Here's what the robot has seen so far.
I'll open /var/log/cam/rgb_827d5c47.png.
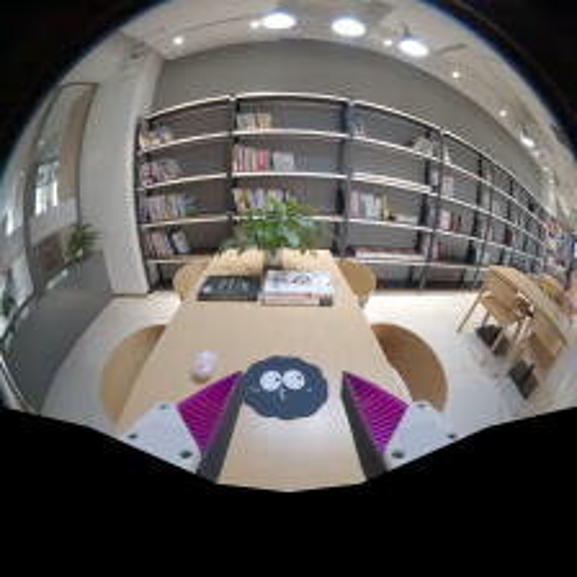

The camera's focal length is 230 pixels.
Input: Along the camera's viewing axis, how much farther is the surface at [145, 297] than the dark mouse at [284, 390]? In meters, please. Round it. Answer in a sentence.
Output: My estimate is 1.8m.
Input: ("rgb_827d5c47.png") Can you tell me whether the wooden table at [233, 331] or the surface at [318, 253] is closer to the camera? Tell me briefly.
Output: The wooden table at [233, 331], by the look of it.
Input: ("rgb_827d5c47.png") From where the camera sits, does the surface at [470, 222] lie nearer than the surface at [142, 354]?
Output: nope
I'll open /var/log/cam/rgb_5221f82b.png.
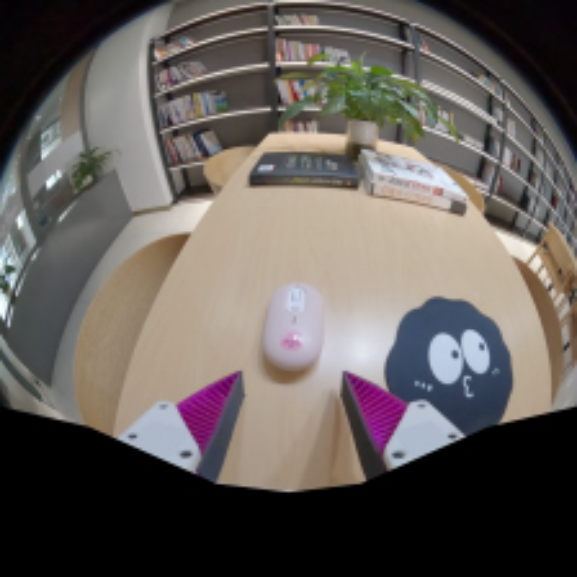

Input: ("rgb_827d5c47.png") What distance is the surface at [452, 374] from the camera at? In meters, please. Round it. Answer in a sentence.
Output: I'd say 1.3m.
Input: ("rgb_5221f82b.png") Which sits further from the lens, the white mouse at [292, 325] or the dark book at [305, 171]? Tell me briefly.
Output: The dark book.
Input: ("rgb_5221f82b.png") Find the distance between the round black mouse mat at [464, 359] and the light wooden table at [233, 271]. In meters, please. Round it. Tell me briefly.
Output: 0.3m or so.
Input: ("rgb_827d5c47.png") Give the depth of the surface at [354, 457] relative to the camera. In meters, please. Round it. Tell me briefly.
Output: Around 0.3m.
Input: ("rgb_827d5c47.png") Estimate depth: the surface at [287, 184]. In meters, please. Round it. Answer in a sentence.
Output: It's 2.2m away.
